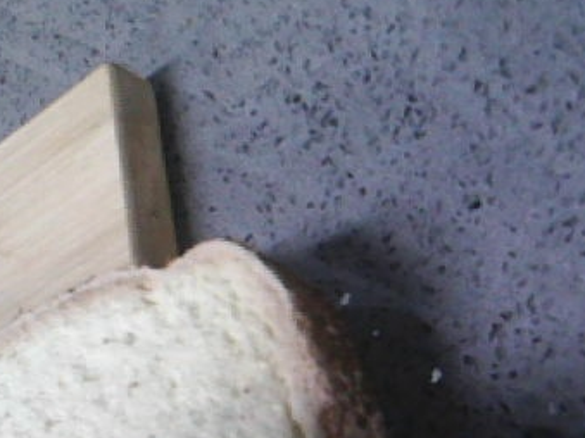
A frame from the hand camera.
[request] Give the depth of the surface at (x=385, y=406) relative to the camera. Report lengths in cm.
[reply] 16.8 centimetres
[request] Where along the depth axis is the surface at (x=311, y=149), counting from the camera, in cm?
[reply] 20.3 centimetres
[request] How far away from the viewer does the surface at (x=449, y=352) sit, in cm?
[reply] 16.3 centimetres
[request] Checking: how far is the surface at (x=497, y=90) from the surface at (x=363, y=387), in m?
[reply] 0.070 metres
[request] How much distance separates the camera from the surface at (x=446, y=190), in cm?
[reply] 17.6 centimetres
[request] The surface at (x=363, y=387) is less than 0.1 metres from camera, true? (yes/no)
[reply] No
